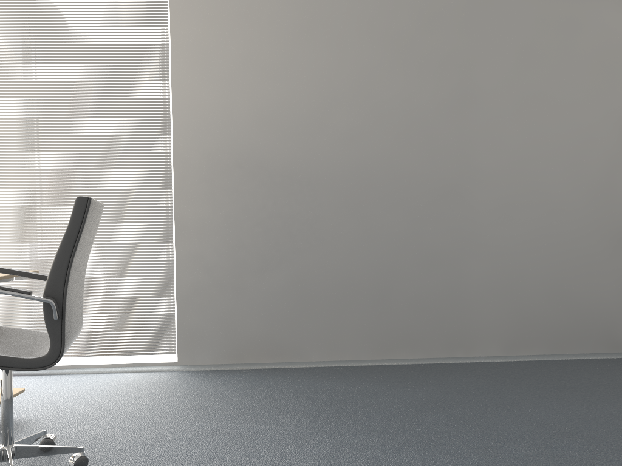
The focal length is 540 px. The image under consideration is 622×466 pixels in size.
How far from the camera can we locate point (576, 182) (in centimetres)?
362

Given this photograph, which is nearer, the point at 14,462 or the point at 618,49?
the point at 14,462

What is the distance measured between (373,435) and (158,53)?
8.98 feet

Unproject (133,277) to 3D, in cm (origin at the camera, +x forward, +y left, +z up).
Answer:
(359, 118, -30)

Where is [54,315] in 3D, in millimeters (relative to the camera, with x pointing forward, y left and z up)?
(1808, 859, -278)

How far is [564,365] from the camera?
11.3 feet

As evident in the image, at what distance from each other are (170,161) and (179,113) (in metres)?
0.32

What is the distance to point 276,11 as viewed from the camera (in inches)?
139

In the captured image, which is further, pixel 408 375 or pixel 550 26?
pixel 550 26

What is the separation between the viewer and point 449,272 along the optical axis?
3.60 meters

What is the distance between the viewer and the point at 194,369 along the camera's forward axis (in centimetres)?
351

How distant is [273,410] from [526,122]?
8.14ft

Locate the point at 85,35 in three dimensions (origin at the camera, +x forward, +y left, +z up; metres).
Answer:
(3.56, 1.49, 1.31)

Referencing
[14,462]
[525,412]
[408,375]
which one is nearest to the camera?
[14,462]

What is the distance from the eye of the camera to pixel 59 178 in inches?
140

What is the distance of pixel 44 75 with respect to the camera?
3552 millimetres

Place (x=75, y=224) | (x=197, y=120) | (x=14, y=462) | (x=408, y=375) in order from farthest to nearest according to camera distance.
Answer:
1. (x=197, y=120)
2. (x=408, y=375)
3. (x=14, y=462)
4. (x=75, y=224)

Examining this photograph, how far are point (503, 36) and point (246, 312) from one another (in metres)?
2.51

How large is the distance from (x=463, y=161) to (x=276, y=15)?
157cm

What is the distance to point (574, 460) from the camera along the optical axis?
208 centimetres

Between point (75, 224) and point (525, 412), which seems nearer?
point (75, 224)

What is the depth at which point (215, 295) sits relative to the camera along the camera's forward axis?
354cm

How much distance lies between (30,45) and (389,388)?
3.16 metres
